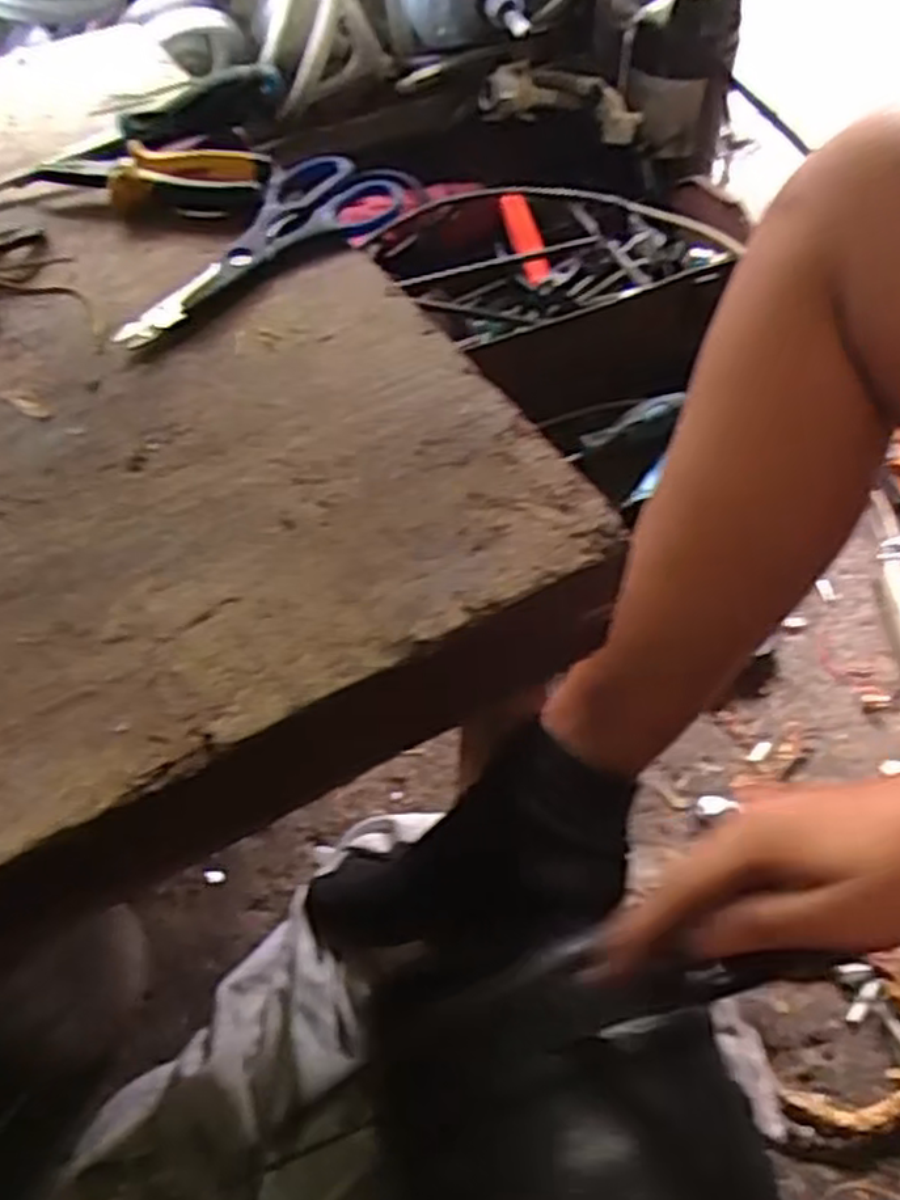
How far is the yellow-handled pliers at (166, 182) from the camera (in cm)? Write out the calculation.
Opposite edges: (35, 173), (265, 185)
Real size across the line of sight ≈ 14.5 cm
Apparent size = √((265 - 35)² + (185 - 173)²) = 230 px
Focal length ≈ 930 px
Depth = focal length · real size / apparent size = 930 · 14.5 / 230 = 58.6 cm
